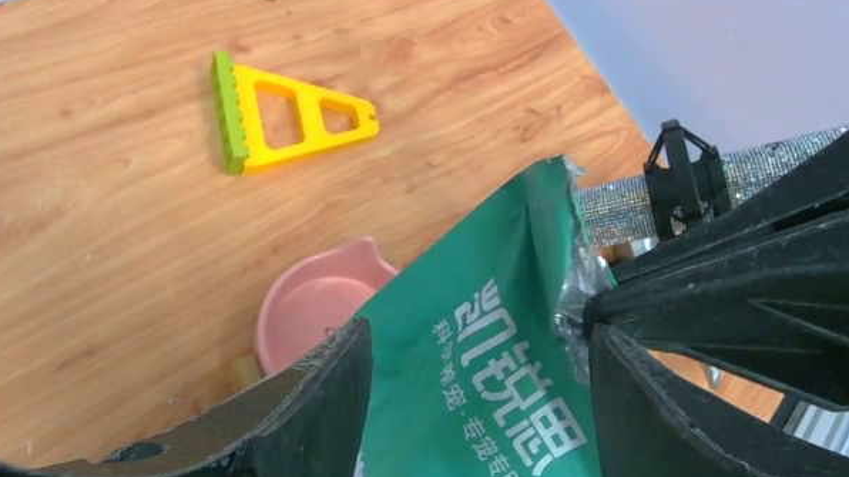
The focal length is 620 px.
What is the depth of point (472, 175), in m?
0.610
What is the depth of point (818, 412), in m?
0.742
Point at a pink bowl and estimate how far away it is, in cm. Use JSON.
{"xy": [329, 284], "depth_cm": 47.0}
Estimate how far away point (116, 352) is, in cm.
40.6
